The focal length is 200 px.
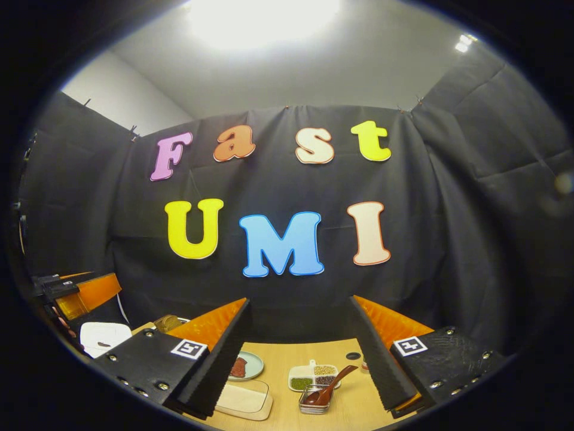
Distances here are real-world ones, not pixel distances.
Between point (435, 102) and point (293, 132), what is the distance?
983mm

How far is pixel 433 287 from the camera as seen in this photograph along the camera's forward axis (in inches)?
26.99

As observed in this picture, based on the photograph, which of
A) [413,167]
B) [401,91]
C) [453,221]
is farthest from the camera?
[401,91]

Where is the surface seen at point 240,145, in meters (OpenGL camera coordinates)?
(-0.254, 0.422, -0.949)

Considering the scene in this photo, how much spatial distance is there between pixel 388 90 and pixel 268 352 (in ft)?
9.69

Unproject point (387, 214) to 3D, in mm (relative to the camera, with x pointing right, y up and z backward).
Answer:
(484, 7, -842)

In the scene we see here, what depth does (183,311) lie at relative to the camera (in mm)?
748

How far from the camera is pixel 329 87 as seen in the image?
5.968 feet

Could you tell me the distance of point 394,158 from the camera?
36.68 inches

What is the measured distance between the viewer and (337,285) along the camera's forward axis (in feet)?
2.57

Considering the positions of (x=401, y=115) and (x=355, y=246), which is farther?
(x=401, y=115)

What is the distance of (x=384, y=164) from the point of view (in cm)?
93.0

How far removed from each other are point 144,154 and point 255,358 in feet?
4.51

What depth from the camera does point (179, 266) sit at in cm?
80.3

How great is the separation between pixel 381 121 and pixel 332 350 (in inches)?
57.70

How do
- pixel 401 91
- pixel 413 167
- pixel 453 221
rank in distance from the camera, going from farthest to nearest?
pixel 401 91 > pixel 413 167 > pixel 453 221

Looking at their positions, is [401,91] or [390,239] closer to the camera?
[390,239]

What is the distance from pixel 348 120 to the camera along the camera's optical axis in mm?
1039

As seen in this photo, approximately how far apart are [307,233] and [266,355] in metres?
0.63

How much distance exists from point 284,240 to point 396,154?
0.84 m

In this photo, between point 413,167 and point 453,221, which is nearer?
point 453,221

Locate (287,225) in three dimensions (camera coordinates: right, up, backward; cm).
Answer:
(0.4, -5.3, -85.5)

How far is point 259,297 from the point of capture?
30.88 inches
